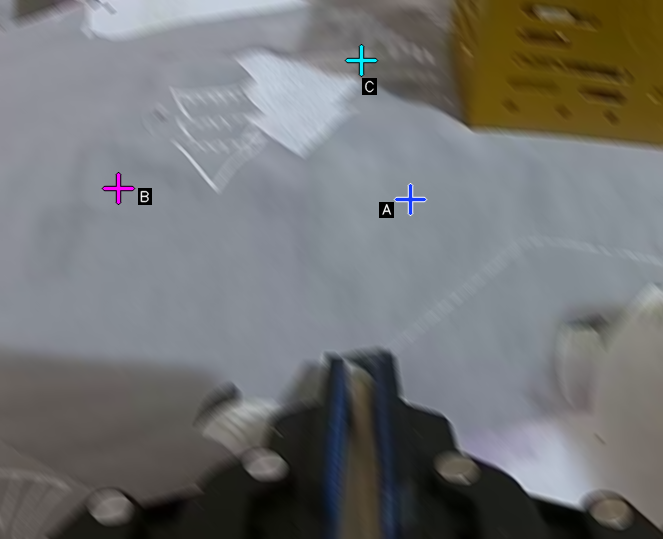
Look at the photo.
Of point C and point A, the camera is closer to point A.
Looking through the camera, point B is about 17.1 centimetres away.
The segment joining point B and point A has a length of 10.6 centimetres.
